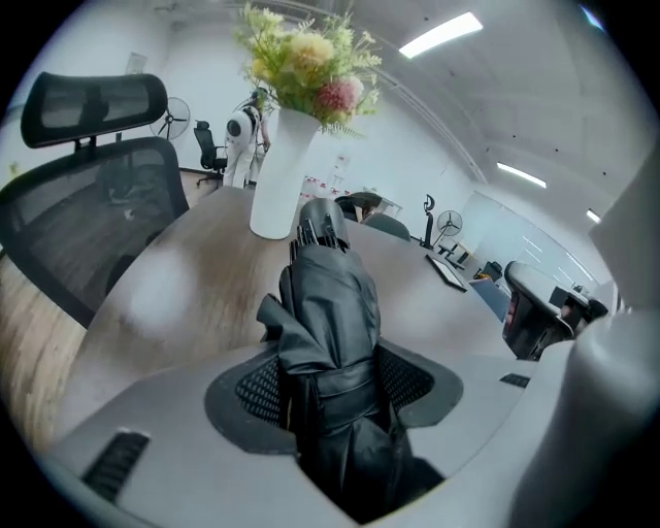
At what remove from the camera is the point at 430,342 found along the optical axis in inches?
9.57

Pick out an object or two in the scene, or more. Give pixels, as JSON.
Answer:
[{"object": "folded umbrella", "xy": [327, 299]}]

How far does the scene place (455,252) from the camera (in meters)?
3.61

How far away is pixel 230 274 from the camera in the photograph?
198 mm

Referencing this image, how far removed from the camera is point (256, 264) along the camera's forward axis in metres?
0.23

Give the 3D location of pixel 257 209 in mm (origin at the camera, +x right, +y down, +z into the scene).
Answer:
(-139, -101, 270)

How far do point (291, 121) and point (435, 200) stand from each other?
4633 millimetres

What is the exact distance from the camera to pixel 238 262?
0.22 m

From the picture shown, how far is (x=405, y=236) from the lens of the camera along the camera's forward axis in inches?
39.03

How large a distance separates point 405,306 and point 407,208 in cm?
396.2

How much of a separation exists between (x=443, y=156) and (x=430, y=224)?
304.0 centimetres

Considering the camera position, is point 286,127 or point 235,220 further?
point 235,220

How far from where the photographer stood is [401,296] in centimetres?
32.7

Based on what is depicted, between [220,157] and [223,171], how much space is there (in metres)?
0.32

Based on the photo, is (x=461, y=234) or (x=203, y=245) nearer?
(x=203, y=245)

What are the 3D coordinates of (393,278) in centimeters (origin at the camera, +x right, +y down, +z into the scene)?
(15.6, 3.9, 37.4)

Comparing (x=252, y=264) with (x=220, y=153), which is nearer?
(x=252, y=264)

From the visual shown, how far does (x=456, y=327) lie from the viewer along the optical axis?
31.3 cm
